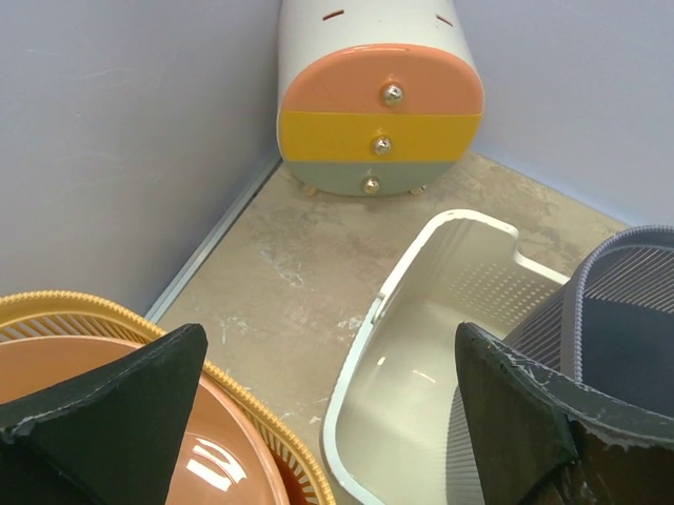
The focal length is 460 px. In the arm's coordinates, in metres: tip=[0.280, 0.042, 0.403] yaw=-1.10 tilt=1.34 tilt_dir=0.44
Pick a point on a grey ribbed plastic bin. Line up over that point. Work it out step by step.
Grey ribbed plastic bin: at (666, 325)
Where the gripper would land: (301, 449)
Offset right in the image ≈ 0.300 m
Offset up in the image ≈ 0.083 m
Image right, in the arm's axes = (cos(yaw), sin(yaw)) = (cos(-1.10), sin(-1.10)) = (0.454, -0.891)
Image up, in the arm's axes = (-sin(yaw), cos(yaw)) = (0.891, 0.454)
Move = offset right × image right + offset up × image up = 0.300 × (0.454, -0.891) + 0.083 × (0.891, 0.454) = (0.210, -0.230) m
Target = tip + move = (0.280, 0.042) + (0.210, -0.230) = (0.490, -0.188) m
Length of the move = √(0.210² + (-0.230)²) = 0.311 m
Lined up before the move (within 0.02 m)? 0.311 ≥ 0.02, so no
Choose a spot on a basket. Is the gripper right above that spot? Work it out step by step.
Basket: at (42, 312)
Where the gripper would land: (301, 449)
Offset right in the image ≈ -0.148 m
Offset up in the image ≈ 0.037 m
Image right, in the arm's axes = (cos(yaw), sin(yaw)) = (cos(-1.10), sin(-1.10)) = (0.454, -0.891)
Image up, in the arm's axes = (-sin(yaw), cos(yaw)) = (0.891, 0.454)
Move = offset right × image right + offset up × image up = -0.148 × (0.454, -0.891) + 0.037 × (0.891, 0.454) = (-0.034, 0.149) m
Target = tip + move = (0.280, 0.042) + (-0.034, 0.149) = (0.246, 0.191) m
Length of the move = √((-0.034)² + 0.149²) = 0.153 m
Lined up (within 0.02 m)? 0.153 ≥ 0.02, so no
